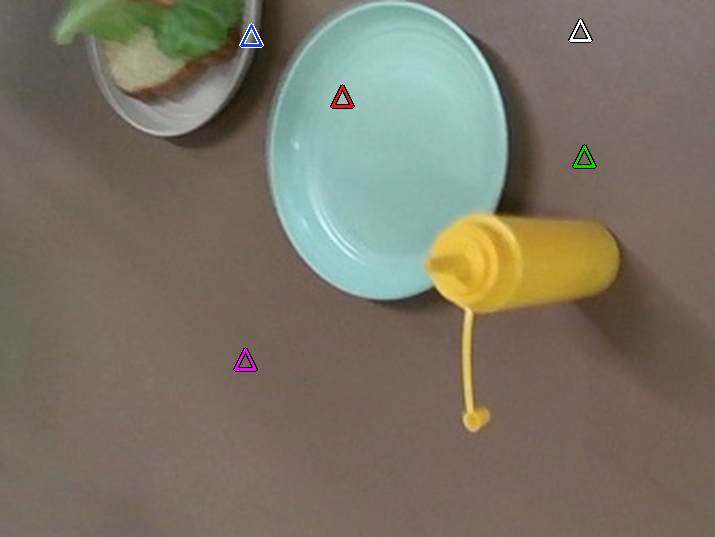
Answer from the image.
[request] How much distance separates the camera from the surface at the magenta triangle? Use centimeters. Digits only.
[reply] 69.1
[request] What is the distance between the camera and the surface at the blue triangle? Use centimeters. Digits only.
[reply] 63.8
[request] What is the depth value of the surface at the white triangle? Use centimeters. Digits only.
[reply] 49.8
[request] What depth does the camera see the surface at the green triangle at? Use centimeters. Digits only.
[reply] 49.8
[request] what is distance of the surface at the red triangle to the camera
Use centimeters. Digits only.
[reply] 60.2
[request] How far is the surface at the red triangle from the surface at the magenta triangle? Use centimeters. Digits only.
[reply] 23.2
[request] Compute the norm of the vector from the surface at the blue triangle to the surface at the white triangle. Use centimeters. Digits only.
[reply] 25.6
